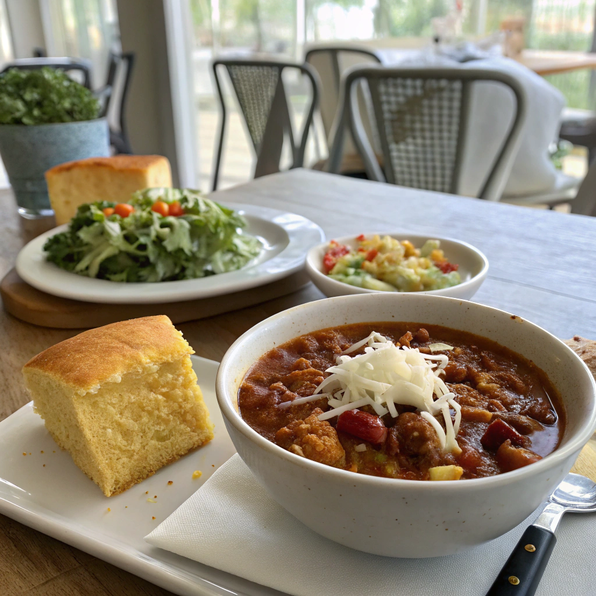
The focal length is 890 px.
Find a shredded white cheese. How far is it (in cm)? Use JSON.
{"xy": [390, 385], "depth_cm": 37.1}
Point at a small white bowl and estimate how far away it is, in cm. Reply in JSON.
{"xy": [449, 247], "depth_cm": 61.3}
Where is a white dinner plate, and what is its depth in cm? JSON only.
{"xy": [256, 272], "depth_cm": 59.3}
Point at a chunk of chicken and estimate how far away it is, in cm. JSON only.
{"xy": [313, 440], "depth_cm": 35.5}
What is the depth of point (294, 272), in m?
0.60
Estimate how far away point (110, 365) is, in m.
0.41
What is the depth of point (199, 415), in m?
0.43
